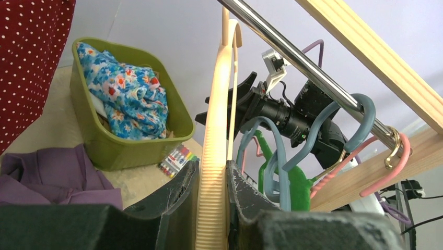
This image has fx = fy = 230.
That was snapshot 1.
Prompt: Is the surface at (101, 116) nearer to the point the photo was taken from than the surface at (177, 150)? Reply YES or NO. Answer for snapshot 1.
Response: YES

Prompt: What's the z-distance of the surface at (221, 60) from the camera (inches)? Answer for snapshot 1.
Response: The camera is 6.7 inches from the surface at (221, 60).

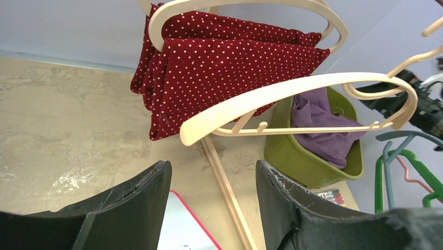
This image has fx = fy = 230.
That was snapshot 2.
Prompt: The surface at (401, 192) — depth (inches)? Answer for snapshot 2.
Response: I'd say 28.8 inches.

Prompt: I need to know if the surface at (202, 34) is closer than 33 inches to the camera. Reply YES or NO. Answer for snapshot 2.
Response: YES

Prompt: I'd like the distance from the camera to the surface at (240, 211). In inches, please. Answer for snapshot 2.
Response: About 23.4 inches from the camera.

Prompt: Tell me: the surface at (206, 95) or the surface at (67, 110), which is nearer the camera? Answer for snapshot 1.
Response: That's the surface at (67, 110).

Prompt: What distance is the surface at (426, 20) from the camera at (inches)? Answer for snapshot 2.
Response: 27.2 inches from the camera.

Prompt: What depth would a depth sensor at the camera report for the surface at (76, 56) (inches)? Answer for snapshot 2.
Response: Approximately 25.7 inches.

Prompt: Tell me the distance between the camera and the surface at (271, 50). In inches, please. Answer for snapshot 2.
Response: 16.6 inches.

